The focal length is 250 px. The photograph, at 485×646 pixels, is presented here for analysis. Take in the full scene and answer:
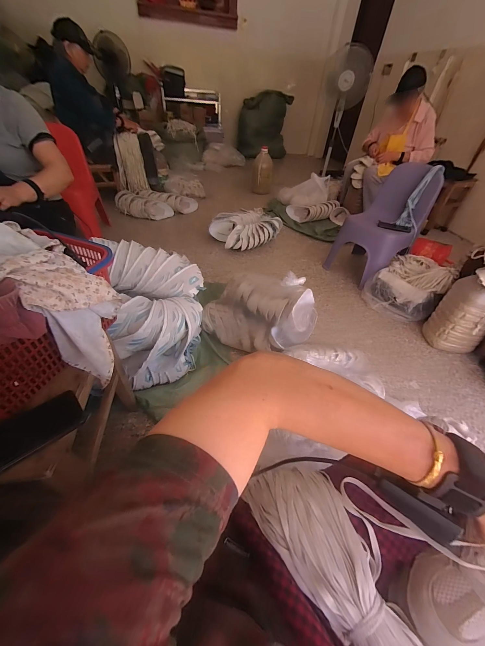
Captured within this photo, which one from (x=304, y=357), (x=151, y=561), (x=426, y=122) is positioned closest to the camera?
(x=151, y=561)

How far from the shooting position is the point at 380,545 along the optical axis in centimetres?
32.4

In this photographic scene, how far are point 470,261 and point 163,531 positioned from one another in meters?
1.43

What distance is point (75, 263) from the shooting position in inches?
15.70

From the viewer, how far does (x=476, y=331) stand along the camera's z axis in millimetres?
1017

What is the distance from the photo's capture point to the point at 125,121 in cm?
189.1

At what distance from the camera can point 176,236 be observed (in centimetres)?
178.0

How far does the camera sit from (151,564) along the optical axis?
0.12 m

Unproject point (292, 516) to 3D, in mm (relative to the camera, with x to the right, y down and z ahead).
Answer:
(65, 250, 323)

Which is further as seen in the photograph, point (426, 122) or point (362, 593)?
point (426, 122)

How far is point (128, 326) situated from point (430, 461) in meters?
0.63

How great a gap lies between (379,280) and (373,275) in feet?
0.26

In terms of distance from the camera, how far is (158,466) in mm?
153

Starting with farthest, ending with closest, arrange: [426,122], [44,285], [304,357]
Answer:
1. [426,122]
2. [304,357]
3. [44,285]

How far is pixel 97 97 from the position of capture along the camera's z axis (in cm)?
178.9

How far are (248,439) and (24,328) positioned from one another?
0.33m

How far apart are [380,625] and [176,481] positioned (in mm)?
302

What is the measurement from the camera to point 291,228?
6.410 ft

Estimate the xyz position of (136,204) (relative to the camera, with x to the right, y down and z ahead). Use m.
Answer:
(-0.794, -0.889, 1.876)

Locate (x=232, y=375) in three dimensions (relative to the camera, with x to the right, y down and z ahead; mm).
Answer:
(-9, 46, 219)

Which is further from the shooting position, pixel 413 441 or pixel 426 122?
pixel 426 122

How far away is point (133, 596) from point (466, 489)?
239 millimetres

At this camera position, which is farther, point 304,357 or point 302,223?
point 302,223
